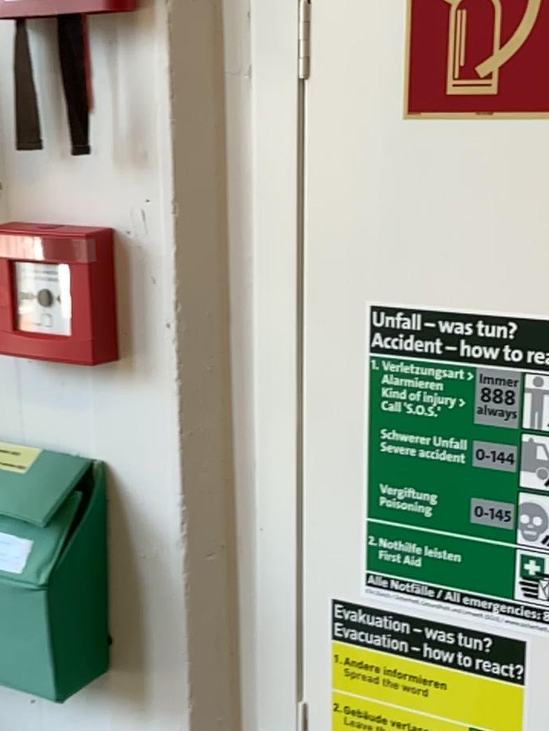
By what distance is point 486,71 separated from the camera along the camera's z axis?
1.09 metres

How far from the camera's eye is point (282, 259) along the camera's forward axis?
1221 millimetres

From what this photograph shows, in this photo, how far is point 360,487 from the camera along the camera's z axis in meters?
1.24

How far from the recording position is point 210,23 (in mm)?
1201

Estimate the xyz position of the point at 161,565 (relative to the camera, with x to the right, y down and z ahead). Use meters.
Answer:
(-0.12, 0.21, 1.34)

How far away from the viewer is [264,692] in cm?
135

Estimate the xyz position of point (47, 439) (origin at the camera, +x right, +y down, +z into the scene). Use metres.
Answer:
(-0.25, 0.08, 1.39)

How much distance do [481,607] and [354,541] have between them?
0.46 feet

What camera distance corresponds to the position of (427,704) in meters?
1.25

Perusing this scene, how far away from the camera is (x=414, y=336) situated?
117 cm

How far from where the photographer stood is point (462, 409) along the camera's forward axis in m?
1.16

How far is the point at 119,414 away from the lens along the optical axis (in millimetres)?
1327

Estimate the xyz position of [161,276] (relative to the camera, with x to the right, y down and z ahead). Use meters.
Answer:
(-0.11, -0.09, 1.25)
